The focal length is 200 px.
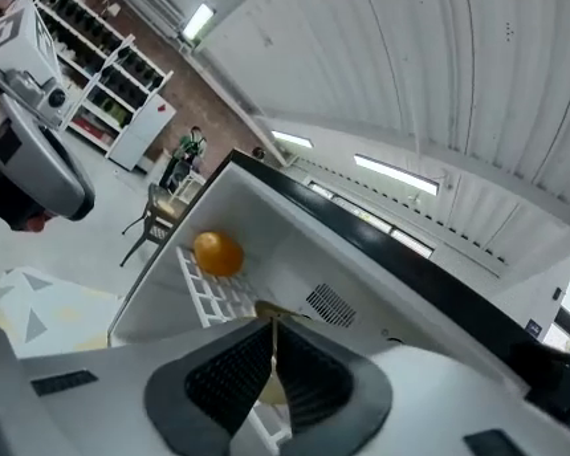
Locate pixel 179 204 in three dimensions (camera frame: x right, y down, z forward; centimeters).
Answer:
(-94.2, -20.1, 165.1)

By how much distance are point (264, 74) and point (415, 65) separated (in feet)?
7.942

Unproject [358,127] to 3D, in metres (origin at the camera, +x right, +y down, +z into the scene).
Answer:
(0.996, -1.327, 2.420)

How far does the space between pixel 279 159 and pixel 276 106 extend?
1.145 meters

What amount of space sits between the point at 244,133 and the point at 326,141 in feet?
6.199

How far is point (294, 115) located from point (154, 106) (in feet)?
8.324

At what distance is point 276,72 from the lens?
253.7 cm

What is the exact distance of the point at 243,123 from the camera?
404.9 centimetres

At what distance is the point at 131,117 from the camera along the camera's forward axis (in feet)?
8.693

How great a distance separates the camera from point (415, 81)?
4.410 feet

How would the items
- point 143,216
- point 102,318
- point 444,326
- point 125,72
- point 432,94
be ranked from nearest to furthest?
point 444,326 → point 102,318 → point 432,94 → point 143,216 → point 125,72

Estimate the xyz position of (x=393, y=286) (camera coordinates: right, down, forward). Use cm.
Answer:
(6.9, 3.8, 11.8)

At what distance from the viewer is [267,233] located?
15.58 inches

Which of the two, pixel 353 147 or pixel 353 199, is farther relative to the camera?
pixel 353 199

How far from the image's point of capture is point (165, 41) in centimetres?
247.5

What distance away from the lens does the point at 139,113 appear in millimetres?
2679

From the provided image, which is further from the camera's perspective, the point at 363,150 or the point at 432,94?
the point at 363,150

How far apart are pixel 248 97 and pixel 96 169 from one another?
319.3cm

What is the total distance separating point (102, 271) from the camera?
4.004ft

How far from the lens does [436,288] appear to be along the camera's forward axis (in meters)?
0.101

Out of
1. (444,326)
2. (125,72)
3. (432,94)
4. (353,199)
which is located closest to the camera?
(444,326)

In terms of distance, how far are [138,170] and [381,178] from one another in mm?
4641

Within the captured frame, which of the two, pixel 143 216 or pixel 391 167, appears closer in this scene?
pixel 143 216
